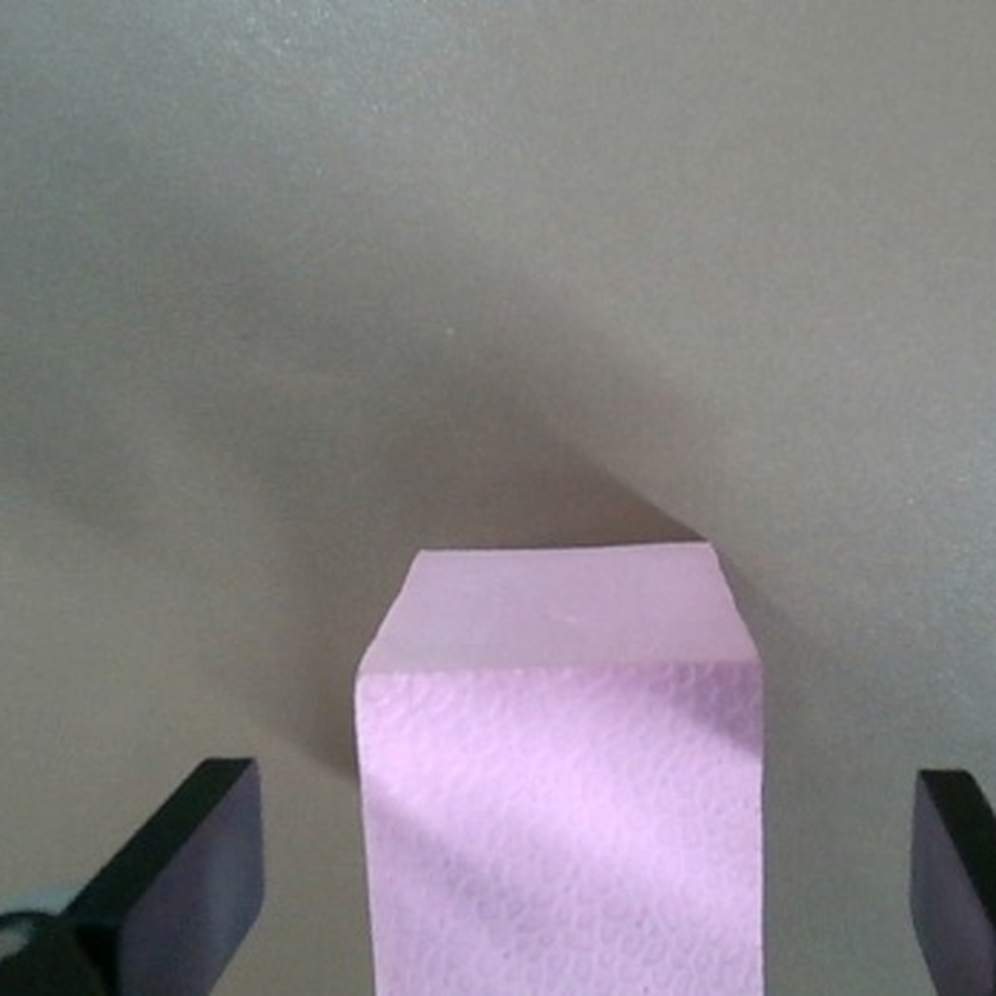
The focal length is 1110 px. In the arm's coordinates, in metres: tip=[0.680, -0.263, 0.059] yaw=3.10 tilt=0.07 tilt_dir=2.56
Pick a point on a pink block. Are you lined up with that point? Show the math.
Pink block: pixel (568, 837)
Spot straight below the gripper: (589, 823)
Gap right in the picture: about -0.003 m
Gap up in the picture: about 0.001 m
Picture right, in the arm's axes = (cos(yaw), sin(yaw)) = (cos(3.10), sin(3.10)) = (-0.999, 0.042)
Picture up, in the arm's axes = (-sin(yaw), cos(yaw)) = (-0.042, -0.999)
Move = gap right * picture right + gap up * picture up = -0.003 * (-0.999, 0.042) + 0.001 * (-0.042, -0.999) = (0.003, -0.001) m
New position = tip + move = (0.680, -0.263) + (0.003, -0.001) = (0.683, -0.264) m
Length of the move = sqrt(0.003^2 + (-0.001)^2) = 0.003 m
Lined up (within 0.02 m)? 0.003 < 0.02, so yes
